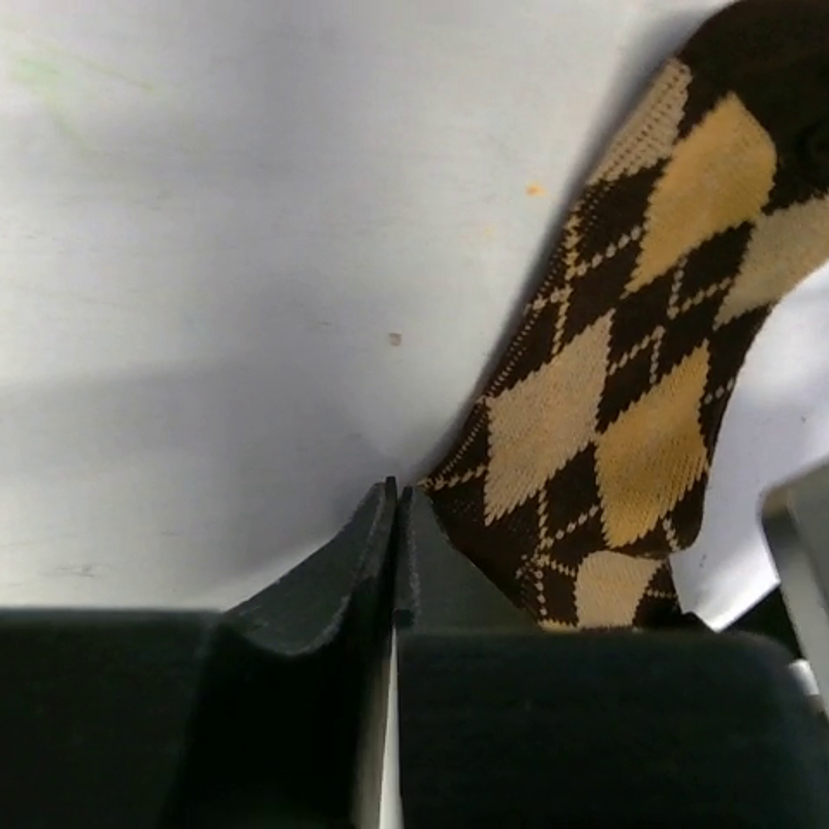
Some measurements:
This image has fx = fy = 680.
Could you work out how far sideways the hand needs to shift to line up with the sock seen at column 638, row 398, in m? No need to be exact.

Estimate: 0.06 m right.

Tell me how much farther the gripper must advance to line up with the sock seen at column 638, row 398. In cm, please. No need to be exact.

Estimated 4 cm.

